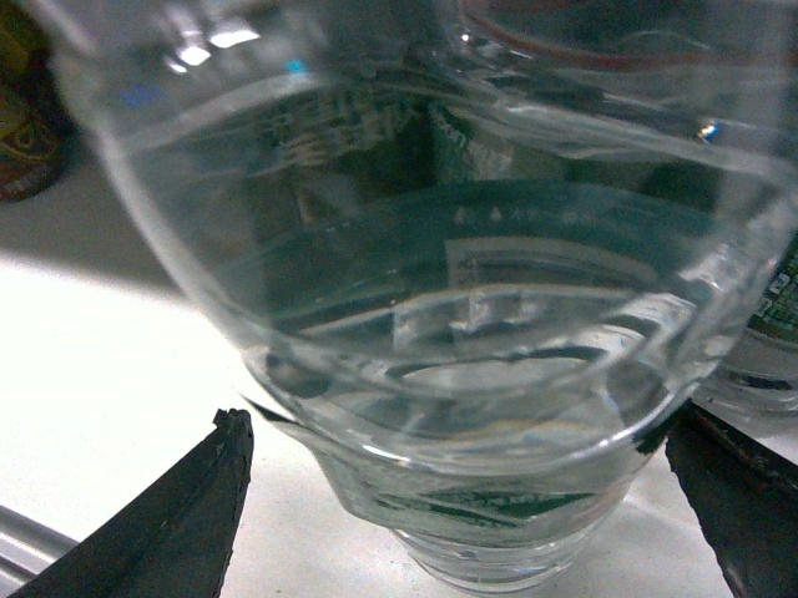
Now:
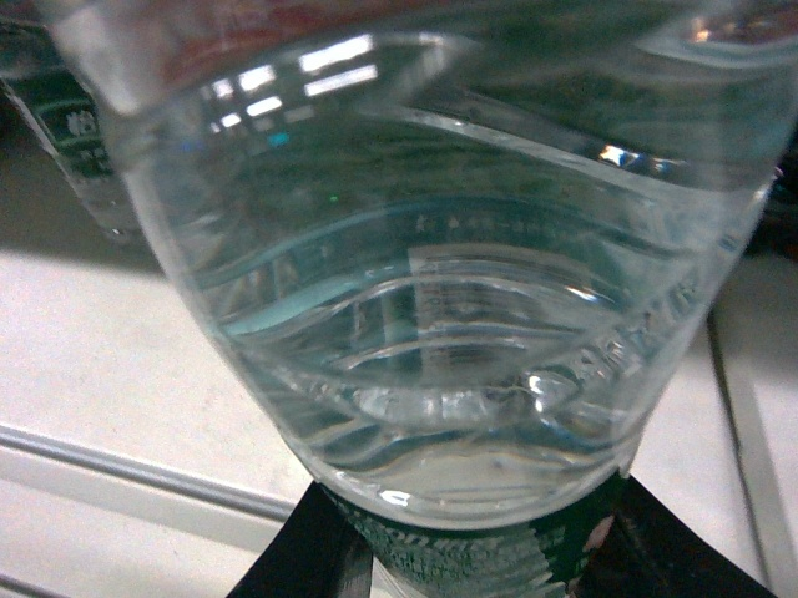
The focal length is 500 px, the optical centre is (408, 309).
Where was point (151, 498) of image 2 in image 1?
out of view
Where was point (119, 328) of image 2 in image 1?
[253, 408]
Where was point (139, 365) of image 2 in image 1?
[290, 478]
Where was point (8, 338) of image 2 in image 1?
[106, 413]
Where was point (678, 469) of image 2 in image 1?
out of view
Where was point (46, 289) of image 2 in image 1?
[148, 335]
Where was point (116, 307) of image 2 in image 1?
[245, 371]
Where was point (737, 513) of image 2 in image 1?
out of view
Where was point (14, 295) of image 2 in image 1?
[109, 343]
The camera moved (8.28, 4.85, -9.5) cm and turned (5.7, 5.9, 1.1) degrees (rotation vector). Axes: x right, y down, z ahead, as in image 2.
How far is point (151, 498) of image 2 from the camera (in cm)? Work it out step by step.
Same point in image 1: out of view, so can't triangulate
Depth by eye ≈ 21.5 cm
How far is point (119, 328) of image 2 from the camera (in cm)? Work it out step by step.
Same point in image 1: (253, 408)
Lens distortion: small
Without the rotation = (253, 408) rotated by (-5.7, -5.9, -1.1) degrees = (192, 470)
Parallax in y = 470 - 328 = 142 px
Pixels from centre = 470 - 309 = 161 px
Depth = (focal length * move down - pixels from centre * move ahead) / parallax = (500 * 4.85 - 161 * (-9.5)) / 142 = (2425 - (-1529.5)) / 142 = 3954.5 / 142 = 27.8 cm
